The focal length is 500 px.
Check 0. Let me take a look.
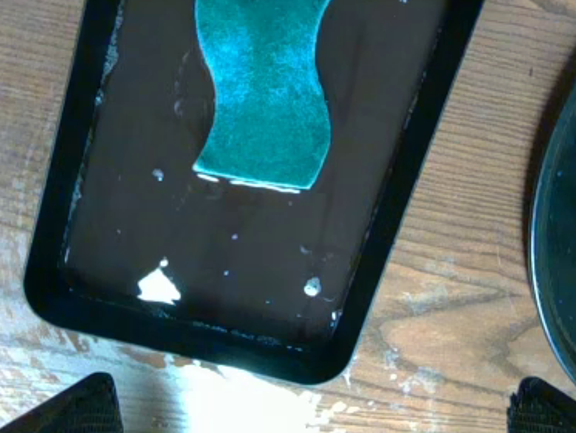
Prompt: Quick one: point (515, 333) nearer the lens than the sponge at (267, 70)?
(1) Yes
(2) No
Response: (2)

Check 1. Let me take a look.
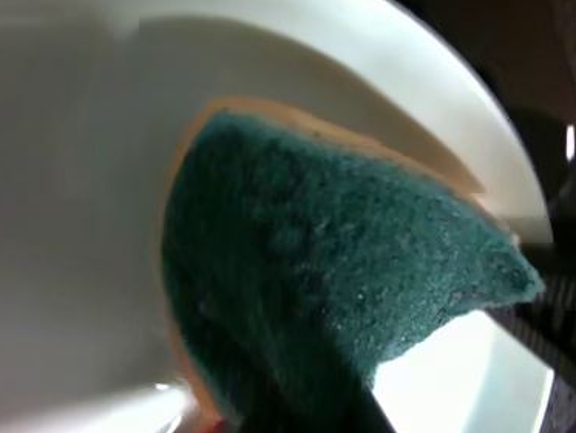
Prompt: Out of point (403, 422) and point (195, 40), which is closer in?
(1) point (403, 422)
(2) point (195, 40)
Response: (2)

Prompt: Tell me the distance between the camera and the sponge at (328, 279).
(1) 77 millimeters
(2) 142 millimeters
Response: (1)

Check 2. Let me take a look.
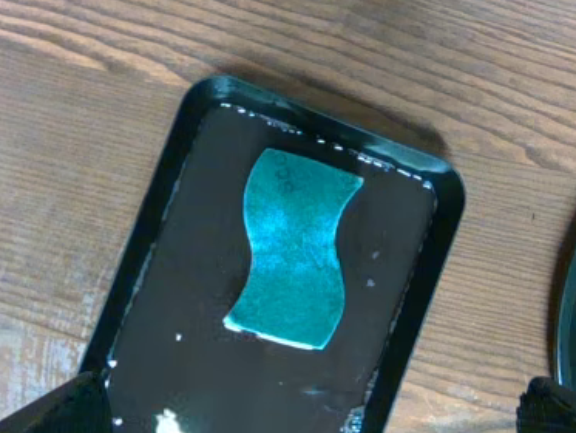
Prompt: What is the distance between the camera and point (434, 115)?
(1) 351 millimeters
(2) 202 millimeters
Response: (1)

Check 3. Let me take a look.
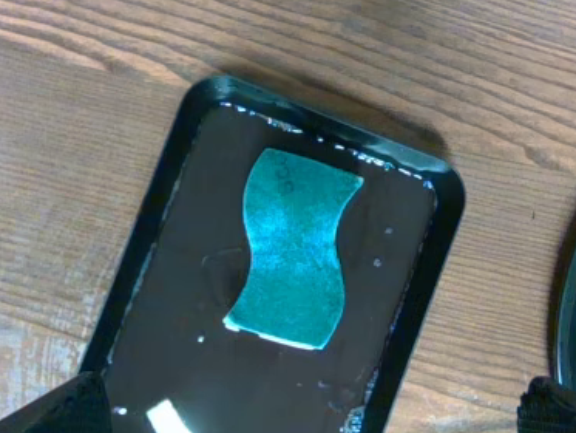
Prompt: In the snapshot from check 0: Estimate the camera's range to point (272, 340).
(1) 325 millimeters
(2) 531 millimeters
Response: (1)

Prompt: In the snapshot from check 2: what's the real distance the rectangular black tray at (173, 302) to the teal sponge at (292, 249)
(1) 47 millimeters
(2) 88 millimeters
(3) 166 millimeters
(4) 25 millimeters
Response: (2)

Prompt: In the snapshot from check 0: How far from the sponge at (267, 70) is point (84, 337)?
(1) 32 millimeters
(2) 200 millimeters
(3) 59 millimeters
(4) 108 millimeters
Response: (2)

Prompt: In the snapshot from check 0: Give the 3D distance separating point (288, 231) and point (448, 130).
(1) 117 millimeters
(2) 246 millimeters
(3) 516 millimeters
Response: (1)

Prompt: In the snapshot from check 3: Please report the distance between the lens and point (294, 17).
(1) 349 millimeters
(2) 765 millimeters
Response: (1)

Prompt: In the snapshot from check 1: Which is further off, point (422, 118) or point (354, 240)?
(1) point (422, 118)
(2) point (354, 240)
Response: (1)

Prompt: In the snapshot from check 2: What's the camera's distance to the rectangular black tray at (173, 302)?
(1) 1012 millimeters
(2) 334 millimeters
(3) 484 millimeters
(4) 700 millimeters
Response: (2)

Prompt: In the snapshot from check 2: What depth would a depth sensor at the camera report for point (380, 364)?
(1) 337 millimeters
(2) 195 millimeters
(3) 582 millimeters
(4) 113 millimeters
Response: (1)

